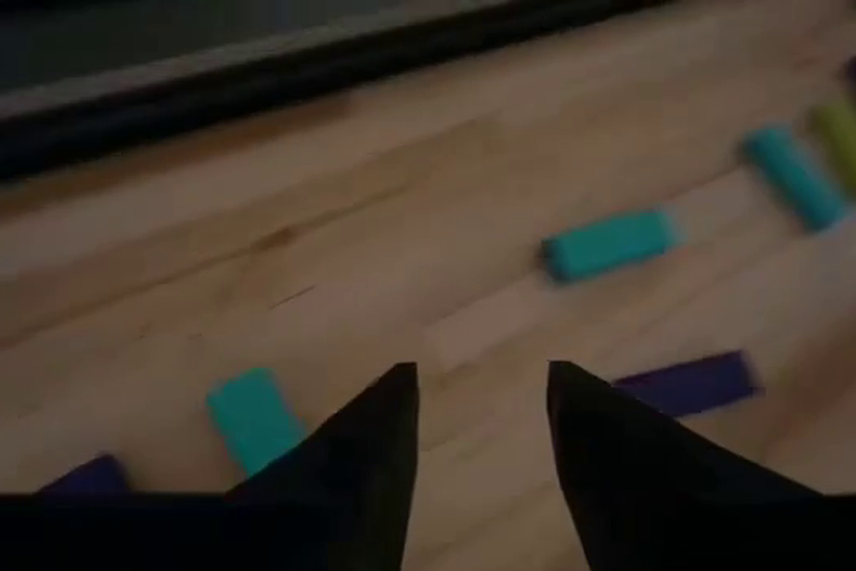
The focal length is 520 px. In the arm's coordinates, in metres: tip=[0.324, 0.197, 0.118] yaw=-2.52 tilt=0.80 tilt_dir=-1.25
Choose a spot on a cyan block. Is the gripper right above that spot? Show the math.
Cyan block: pixel (250, 421)
Going straight down, the gripper lands at: (378, 449)
Gap right in the image ~ -0.050 m
Gap up in the image ~ 0.008 m
Image right, in the arm's axes = (cos(yaw), sin(yaw)) = (cos(-2.52), sin(-2.52)) = (-0.813, -0.582)
Image up, in the arm's axes = (-sin(yaw), cos(yaw)) = (0.582, -0.813)
Move = gap right * image right + gap up * image up = -0.050 * (-0.813, -0.582) + 0.008 * (0.582, -0.813) = (0.045, 0.023) m
New position = tip + move = (0.324, 0.197) + (0.045, 0.023) = (0.369, 0.220) m
Distance to move = sqrt(0.045**2 + 0.023**2) = 0.051 m
Lined up (within 0.02 m)? 0.051 >= 0.02, so no
